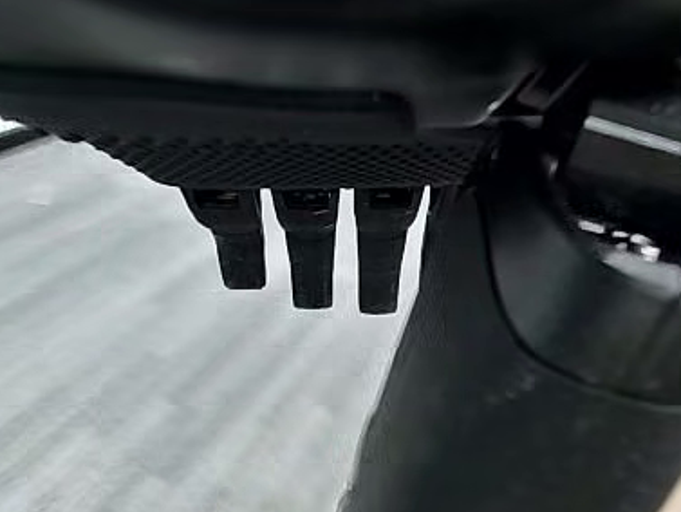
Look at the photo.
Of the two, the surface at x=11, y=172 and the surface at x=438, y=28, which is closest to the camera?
surface at x=438, y=28
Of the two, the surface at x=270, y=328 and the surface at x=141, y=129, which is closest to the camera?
surface at x=141, y=129
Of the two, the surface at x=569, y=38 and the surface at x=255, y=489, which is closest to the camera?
surface at x=569, y=38
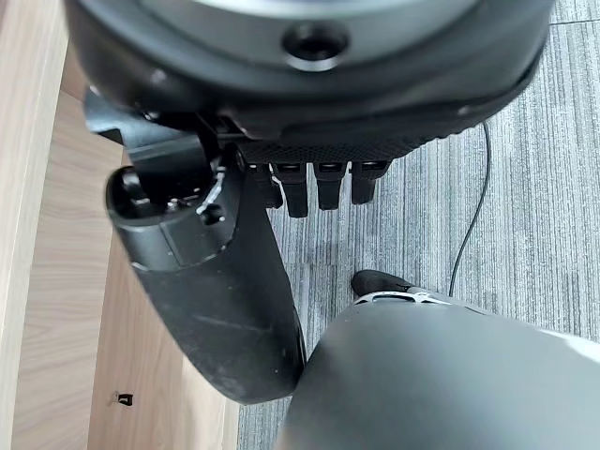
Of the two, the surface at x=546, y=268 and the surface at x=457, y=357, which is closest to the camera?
surface at x=457, y=357
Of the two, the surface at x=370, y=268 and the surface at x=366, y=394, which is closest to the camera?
surface at x=366, y=394
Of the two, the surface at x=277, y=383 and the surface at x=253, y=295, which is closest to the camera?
surface at x=253, y=295
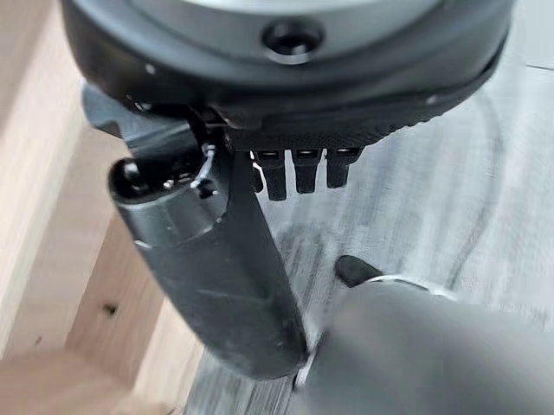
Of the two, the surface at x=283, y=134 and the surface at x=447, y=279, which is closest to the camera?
surface at x=283, y=134
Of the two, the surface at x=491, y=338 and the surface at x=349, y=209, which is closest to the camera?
surface at x=491, y=338
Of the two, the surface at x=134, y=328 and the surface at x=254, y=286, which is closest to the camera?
surface at x=254, y=286
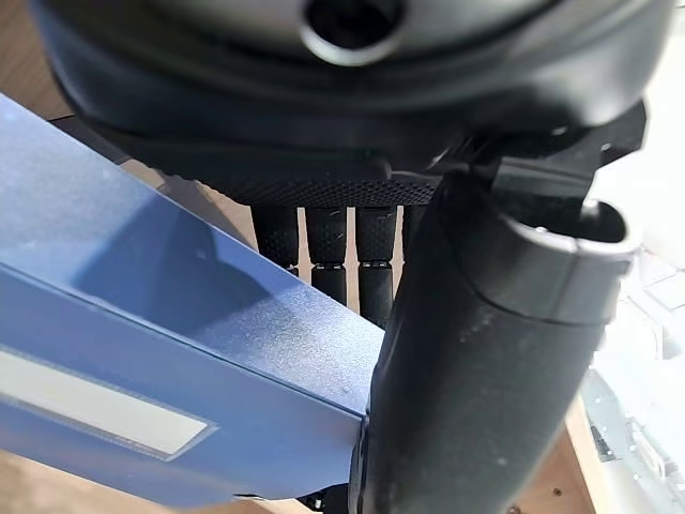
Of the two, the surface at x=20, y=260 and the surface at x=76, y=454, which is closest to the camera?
surface at x=20, y=260
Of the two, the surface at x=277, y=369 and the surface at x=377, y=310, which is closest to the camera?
surface at x=277, y=369
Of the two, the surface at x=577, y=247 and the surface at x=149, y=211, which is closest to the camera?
surface at x=577, y=247
